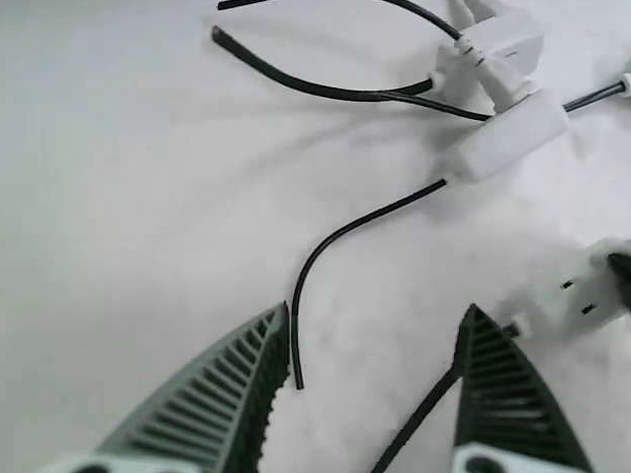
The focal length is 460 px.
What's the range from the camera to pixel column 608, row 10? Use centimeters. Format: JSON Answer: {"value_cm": 22.4}
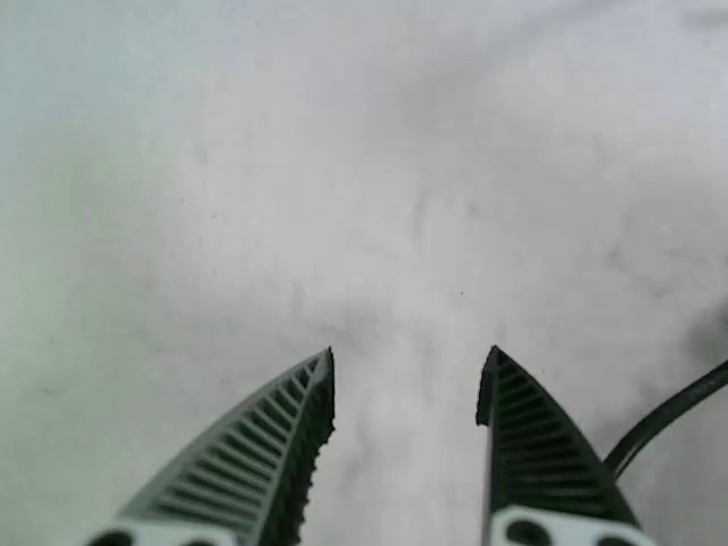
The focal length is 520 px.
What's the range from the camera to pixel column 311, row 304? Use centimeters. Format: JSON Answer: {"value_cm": 16.5}
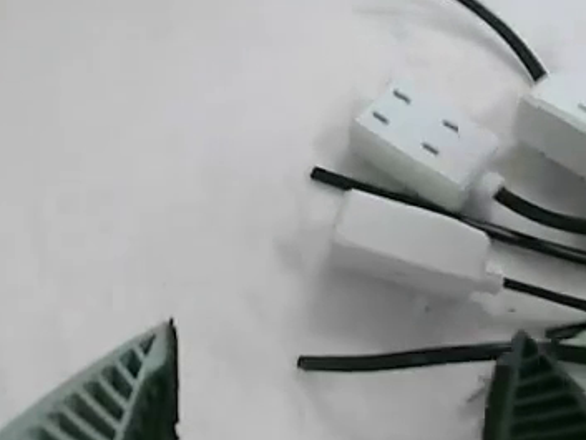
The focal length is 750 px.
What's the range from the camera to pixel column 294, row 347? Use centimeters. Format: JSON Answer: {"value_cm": 24.3}
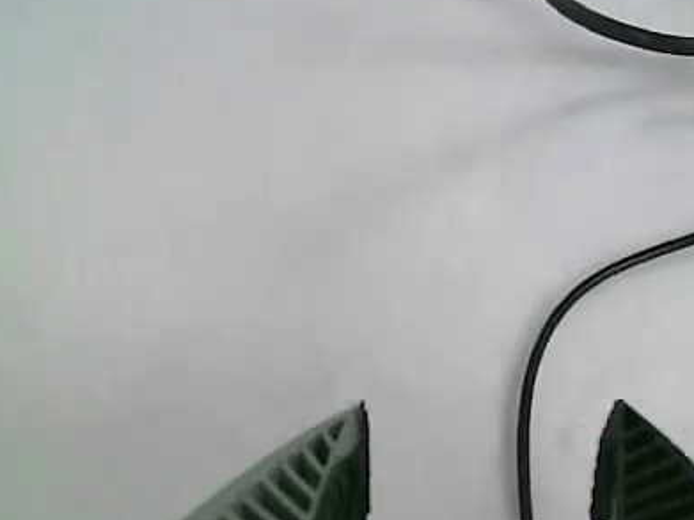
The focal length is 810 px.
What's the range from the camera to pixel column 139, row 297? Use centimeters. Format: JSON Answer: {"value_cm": 21.2}
